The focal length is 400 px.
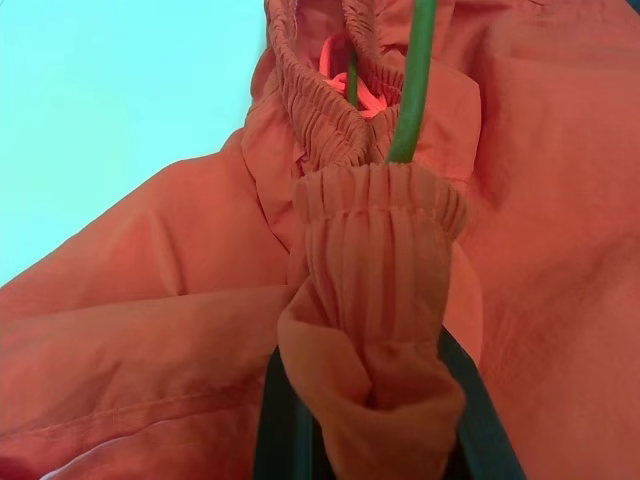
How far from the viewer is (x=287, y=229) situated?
0.434 ft

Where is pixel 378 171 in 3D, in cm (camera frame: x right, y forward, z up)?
(0.9, 6.5, 1.2)

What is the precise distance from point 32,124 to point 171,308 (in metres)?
0.189

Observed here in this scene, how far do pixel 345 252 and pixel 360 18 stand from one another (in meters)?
0.126

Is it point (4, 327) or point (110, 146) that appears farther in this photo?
point (110, 146)

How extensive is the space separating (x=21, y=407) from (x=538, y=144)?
173 millimetres

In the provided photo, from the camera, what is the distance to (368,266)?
0.062 metres

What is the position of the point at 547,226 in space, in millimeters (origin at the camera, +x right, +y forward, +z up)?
(75, 131, 5)

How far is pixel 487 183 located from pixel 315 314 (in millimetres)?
100

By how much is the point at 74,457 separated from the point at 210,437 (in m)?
0.032

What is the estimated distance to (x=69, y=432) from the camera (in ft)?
0.305

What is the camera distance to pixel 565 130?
0.143 metres

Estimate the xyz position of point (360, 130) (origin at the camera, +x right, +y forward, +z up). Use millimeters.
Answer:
(10, 106, 30)

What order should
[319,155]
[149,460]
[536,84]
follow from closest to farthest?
[149,460] < [319,155] < [536,84]

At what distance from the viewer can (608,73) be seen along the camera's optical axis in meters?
0.159

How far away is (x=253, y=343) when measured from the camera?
0.321 feet

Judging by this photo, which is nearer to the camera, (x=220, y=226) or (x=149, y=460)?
(x=149, y=460)

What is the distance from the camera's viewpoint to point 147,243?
127mm

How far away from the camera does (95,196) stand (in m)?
0.195

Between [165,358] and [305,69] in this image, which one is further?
[305,69]

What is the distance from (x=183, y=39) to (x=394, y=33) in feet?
0.499

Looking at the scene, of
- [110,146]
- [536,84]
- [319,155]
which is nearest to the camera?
[319,155]

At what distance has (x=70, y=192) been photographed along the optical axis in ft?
0.646
